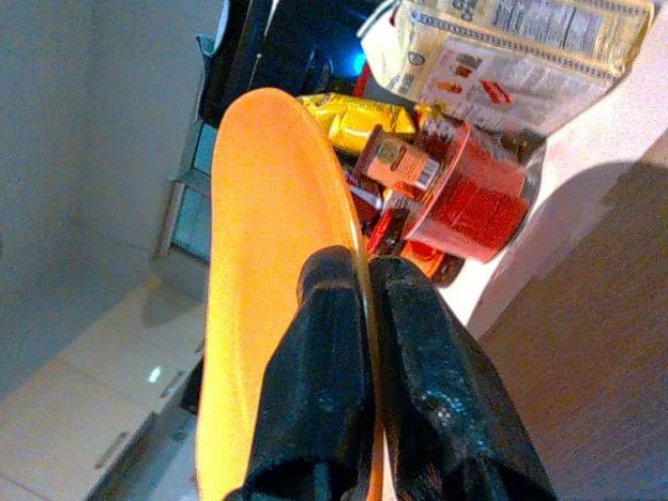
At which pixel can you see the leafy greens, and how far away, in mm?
No leafy greens in this image.
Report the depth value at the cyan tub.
No cyan tub in view.
